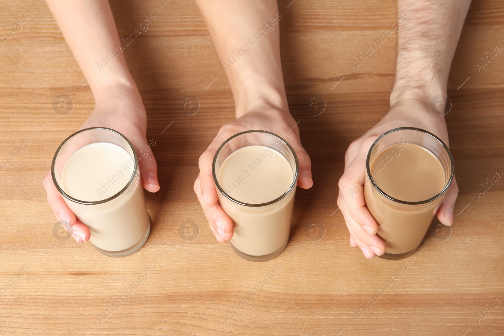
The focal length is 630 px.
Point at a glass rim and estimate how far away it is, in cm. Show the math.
Position in the image: (405, 201)
Edges: (366, 158), (453, 175)
Apparent size = √((453 - 366)² + (175 - 158)²) = 89 px
Physical size ≈ 8.0 cm
Distance from the camera = focal length × physical size / apparent size = 630 × 8.0 / 89 = 56.6 cm
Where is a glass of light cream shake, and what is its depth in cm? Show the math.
Position in the image: (406, 186)
Edges: (395, 259), (414, 128)
Apparent size = √((414 - 395)² + (259 - 128)²) = 132 px
Physical size ≈ 12.6 cm
Distance from the camera = focal length × physical size / apparent size = 630 × 12.6 / 132 = 60.1 cm
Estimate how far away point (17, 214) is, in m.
0.698
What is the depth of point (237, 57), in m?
0.741
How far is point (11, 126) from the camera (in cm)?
75.0
